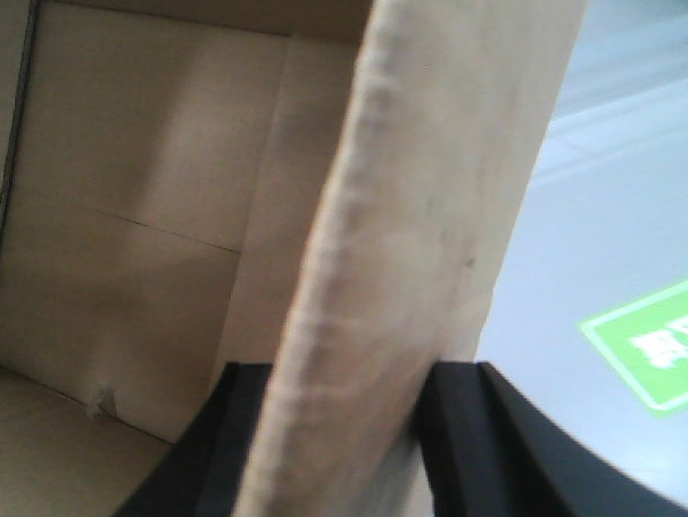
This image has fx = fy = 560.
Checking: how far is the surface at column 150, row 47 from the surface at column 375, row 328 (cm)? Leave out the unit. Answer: 34.1
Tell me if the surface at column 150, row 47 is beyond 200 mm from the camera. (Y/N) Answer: Y
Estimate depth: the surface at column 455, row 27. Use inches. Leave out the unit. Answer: 3.0
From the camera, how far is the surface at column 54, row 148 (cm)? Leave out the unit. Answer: 38.2
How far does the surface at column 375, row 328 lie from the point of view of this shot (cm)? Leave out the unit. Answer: 7.3
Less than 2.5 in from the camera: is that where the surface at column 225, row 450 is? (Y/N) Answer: N
